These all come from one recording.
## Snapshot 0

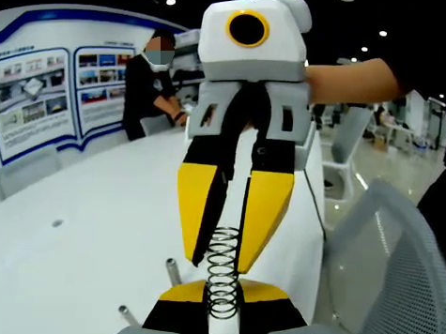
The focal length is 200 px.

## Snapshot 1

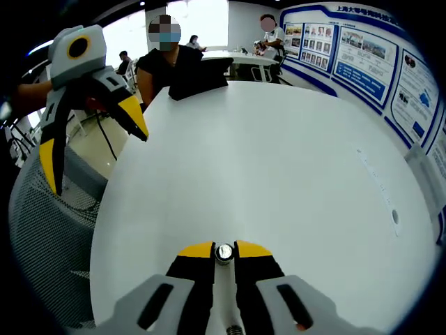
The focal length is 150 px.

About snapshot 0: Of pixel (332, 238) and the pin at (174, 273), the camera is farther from pixel (332, 238).
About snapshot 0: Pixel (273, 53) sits 11.5 centimeters from the camera.
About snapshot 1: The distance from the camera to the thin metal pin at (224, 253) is 9.7 centimeters.
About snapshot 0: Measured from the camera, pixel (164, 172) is 68.0 centimeters away.
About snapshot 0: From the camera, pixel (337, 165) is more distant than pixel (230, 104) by 79.4 centimeters.
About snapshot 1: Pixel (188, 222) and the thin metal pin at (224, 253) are 8.6 centimeters apart.
